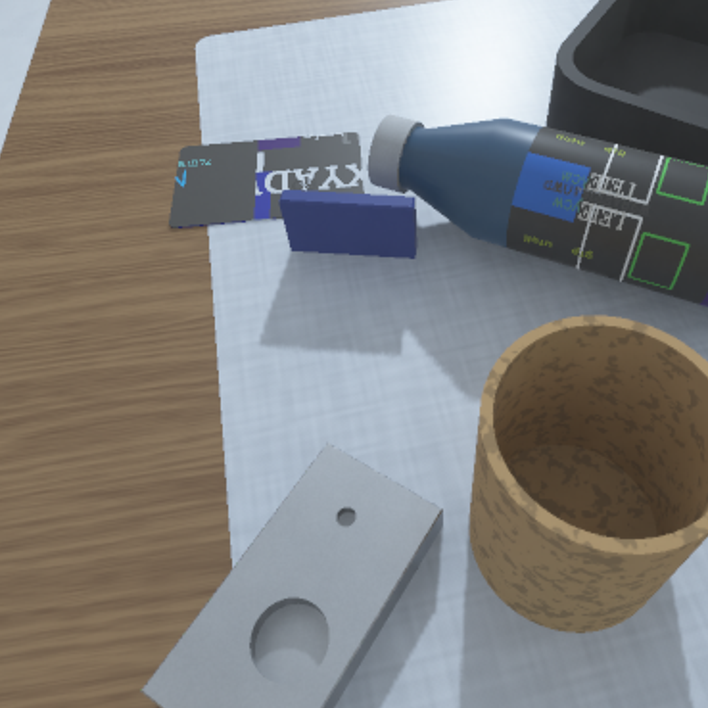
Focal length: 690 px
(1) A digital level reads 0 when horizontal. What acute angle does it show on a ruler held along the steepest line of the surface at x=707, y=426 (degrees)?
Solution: 90
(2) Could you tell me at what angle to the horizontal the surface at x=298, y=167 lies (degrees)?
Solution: 0
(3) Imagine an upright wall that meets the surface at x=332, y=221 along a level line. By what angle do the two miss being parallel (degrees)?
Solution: 0
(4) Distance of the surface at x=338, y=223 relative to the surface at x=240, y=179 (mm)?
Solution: 71
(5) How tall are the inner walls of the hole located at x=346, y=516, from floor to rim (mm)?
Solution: 4
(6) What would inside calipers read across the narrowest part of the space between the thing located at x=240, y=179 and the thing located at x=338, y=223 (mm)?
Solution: 13
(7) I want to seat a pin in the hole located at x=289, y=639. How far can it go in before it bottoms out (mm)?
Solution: 7
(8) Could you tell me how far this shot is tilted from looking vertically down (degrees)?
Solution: 34
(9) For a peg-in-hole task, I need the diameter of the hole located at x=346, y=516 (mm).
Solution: 6
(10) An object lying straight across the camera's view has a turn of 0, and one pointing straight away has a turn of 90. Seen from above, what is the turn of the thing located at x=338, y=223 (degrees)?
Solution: 9
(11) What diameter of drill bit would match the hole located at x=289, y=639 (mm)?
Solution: 21
